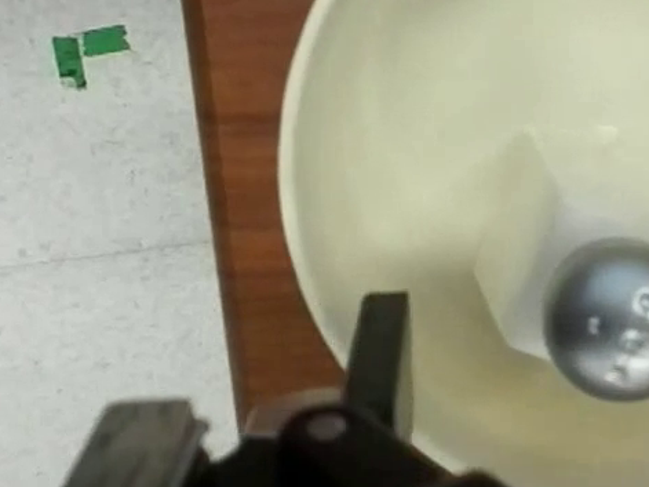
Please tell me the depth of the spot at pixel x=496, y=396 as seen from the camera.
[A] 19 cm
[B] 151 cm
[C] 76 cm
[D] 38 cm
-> [A]
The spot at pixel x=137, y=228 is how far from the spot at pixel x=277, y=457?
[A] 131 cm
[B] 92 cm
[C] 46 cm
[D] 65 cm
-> [B]
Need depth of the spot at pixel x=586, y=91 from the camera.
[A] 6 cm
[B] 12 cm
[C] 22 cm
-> [C]
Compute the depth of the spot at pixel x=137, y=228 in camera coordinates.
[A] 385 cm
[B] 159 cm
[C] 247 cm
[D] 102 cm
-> [D]
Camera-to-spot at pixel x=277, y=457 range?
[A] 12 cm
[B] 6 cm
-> [A]
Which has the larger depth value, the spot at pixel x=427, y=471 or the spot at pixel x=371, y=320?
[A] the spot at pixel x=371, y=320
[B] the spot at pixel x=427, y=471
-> [A]
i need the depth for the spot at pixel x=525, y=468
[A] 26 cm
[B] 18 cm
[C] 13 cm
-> [B]
